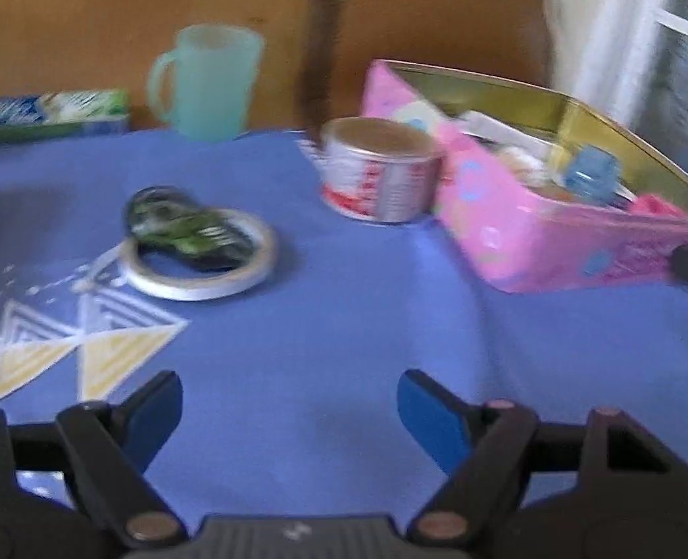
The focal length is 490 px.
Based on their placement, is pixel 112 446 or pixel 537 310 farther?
pixel 537 310

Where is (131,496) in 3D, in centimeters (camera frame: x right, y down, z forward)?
(-3.2, 3.3, 6.4)

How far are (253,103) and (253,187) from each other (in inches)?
7.87

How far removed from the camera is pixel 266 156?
426 mm

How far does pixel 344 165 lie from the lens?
0.342 m

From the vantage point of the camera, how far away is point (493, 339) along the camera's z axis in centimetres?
27.7

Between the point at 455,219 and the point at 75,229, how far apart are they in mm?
268

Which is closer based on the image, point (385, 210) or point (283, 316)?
point (283, 316)

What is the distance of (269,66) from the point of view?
511mm

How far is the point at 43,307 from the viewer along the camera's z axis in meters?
0.231

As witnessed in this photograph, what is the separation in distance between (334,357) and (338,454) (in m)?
0.057

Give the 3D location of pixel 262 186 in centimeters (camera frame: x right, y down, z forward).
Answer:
(-6.4, -7.3, 37.7)

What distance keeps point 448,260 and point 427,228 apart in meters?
0.041

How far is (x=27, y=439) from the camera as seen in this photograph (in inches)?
3.11

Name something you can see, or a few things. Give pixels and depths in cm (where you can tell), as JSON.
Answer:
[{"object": "round can", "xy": [381, 172], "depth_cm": 33.4}, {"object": "tape ring", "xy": [197, 289]}, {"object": "blue tablecloth", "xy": [318, 327], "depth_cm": 26.3}, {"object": "blue-green flat box", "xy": [35, 116], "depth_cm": 38.7}, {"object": "pink tin", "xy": [535, 235], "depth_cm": 28.9}, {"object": "teal mug", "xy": [206, 83], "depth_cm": 41.1}]

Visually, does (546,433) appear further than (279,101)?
No

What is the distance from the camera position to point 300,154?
441mm

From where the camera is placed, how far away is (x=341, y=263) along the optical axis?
311 millimetres
